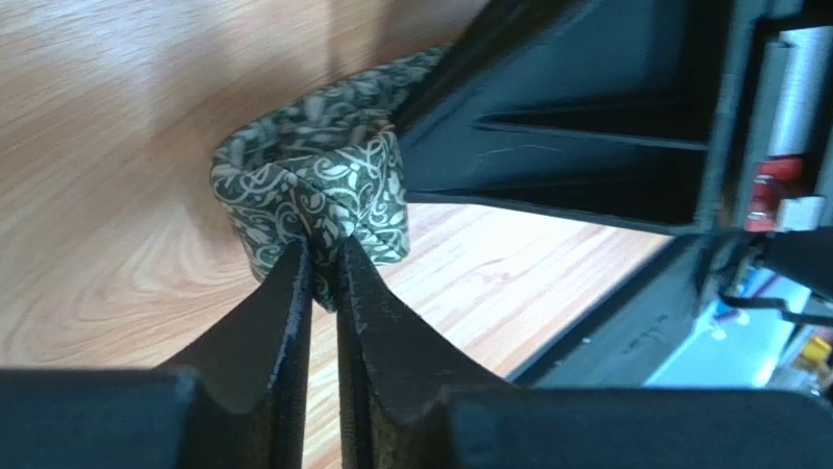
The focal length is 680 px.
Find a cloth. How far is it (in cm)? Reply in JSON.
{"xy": [306, 165], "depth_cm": 13.9}
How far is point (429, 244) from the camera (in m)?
0.234
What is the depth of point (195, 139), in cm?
15.3
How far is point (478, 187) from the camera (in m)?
0.169
